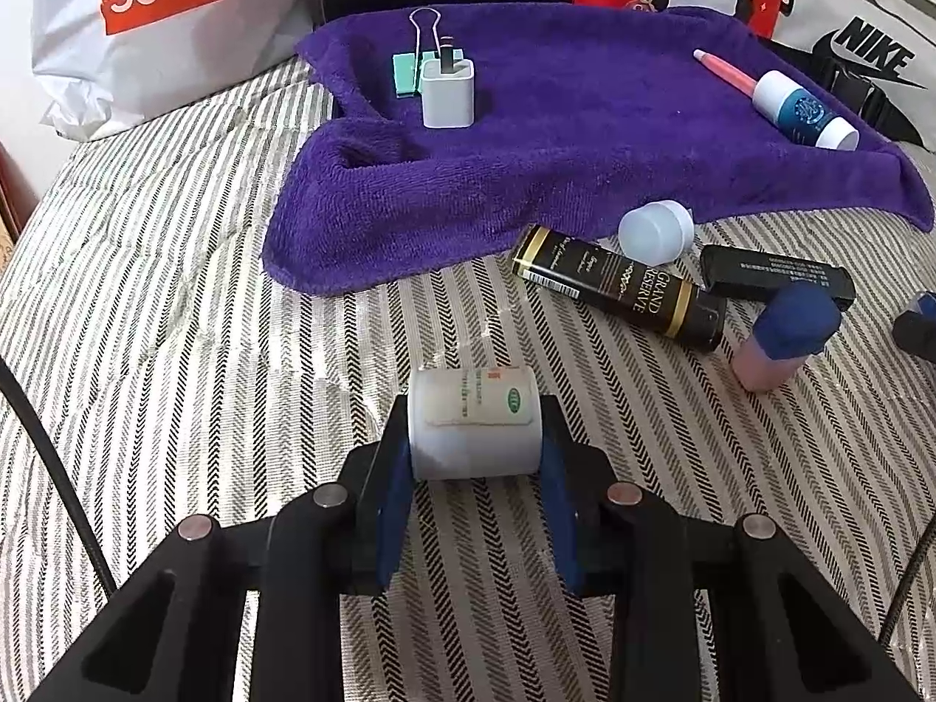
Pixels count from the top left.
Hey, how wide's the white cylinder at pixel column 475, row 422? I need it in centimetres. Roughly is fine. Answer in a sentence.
The real width of the white cylinder at pixel column 475, row 422 is roughly 3 cm.
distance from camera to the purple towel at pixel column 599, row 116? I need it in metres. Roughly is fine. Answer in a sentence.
The distance between the lens and the purple towel at pixel column 599, row 116 is 0.23 m.
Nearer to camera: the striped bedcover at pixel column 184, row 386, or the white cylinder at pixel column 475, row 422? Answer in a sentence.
Of the striped bedcover at pixel column 184, row 386 and the white cylinder at pixel column 475, row 422, the camera is closer to the white cylinder.
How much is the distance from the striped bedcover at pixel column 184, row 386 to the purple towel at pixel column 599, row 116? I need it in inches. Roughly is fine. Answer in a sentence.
Measured in 3D, the distance from the striped bedcover at pixel column 184, row 386 to the purple towel at pixel column 599, row 116 is 9 in.
